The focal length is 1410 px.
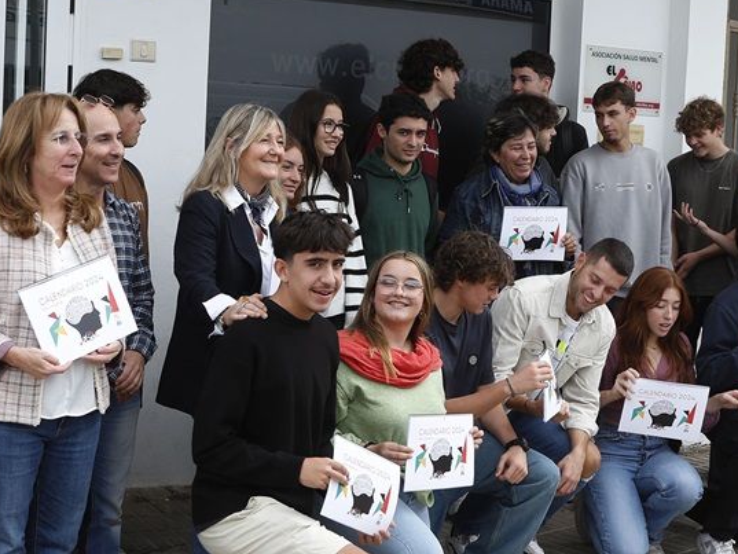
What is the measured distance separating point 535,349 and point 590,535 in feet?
3.17

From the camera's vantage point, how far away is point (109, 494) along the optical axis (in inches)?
178

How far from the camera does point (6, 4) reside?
19.5ft

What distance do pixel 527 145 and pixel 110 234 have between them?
2.27m

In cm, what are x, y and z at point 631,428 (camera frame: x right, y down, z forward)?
(106, 61, 569)

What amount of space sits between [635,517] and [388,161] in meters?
1.80

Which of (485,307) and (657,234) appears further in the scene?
(657,234)

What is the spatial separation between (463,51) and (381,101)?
3.46 feet

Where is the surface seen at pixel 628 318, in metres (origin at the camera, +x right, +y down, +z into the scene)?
(1.08, 0.17, 5.88)

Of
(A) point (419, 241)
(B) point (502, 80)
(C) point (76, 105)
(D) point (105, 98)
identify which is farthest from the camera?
(B) point (502, 80)

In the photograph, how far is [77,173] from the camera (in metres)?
4.29

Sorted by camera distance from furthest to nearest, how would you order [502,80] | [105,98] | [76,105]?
[502,80]
[105,98]
[76,105]

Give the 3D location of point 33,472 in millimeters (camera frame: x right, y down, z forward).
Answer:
(-927, 538, 3910)

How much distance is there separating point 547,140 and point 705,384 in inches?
52.6

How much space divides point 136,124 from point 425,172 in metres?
1.86

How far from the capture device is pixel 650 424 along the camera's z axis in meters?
5.72

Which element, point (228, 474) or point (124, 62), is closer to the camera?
point (228, 474)

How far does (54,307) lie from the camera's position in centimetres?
378

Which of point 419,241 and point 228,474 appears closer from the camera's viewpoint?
point 228,474

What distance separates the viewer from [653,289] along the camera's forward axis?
5760 mm

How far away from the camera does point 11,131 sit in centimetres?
383

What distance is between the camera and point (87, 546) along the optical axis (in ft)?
15.0

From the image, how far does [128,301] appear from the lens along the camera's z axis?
4323mm
